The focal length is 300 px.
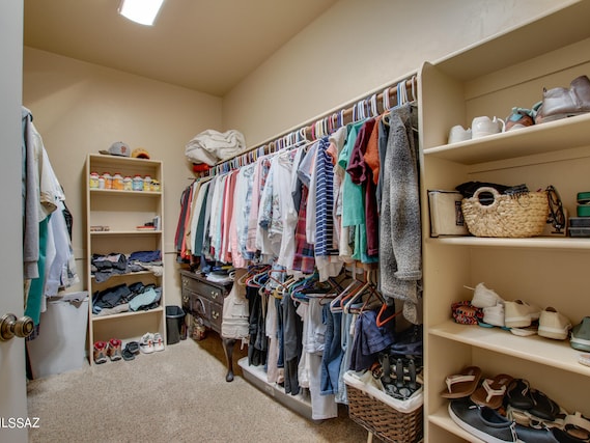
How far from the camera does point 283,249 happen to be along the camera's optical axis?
5.36 ft

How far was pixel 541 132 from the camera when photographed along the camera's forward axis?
38.9 inches

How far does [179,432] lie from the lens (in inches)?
65.0

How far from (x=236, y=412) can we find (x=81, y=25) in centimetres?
306

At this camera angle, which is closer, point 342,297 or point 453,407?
point 453,407

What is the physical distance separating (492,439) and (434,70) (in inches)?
55.0

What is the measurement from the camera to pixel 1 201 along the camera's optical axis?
738mm

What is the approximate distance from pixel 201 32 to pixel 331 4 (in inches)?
41.6

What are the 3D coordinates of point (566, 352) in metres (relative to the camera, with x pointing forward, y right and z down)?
(1.02, 0.88, 0.42)

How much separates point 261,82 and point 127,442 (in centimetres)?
295

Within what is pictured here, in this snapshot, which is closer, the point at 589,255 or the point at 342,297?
the point at 589,255

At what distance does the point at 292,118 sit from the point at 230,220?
1.05 metres

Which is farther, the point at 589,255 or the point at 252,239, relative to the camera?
the point at 252,239

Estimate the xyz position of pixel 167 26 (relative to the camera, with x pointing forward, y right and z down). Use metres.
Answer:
(2.34, -1.01, -1.54)

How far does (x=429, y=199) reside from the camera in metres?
1.23

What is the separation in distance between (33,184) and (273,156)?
3.99 feet

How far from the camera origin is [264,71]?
9.51 ft

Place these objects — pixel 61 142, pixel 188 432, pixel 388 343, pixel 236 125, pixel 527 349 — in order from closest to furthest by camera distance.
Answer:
pixel 527 349 → pixel 388 343 → pixel 188 432 → pixel 61 142 → pixel 236 125

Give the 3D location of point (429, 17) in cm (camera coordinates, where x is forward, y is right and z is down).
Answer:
(165, 72, -109)

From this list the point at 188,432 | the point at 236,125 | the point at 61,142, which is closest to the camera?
the point at 188,432

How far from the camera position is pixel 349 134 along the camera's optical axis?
1.38 metres

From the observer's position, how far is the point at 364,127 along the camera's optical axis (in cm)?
133

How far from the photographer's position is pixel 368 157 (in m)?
1.27
